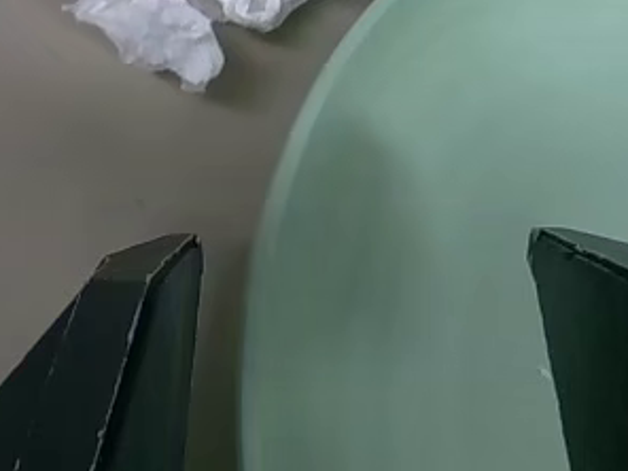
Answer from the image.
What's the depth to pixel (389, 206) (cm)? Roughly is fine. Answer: around 13 centimeters
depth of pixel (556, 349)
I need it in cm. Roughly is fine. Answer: around 10 centimeters
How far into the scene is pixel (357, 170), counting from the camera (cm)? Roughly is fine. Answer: around 12 centimeters
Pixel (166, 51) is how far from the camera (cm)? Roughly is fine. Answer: around 12 centimeters
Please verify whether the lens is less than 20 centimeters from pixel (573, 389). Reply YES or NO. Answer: YES
